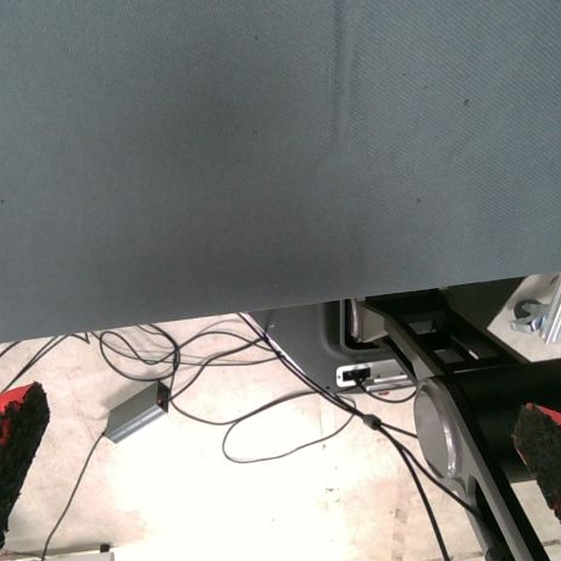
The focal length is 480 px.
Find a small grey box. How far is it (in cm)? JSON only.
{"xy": [149, 403], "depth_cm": 135.3}
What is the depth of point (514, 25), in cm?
15.5
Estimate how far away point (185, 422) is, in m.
1.488
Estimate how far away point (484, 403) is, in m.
0.479
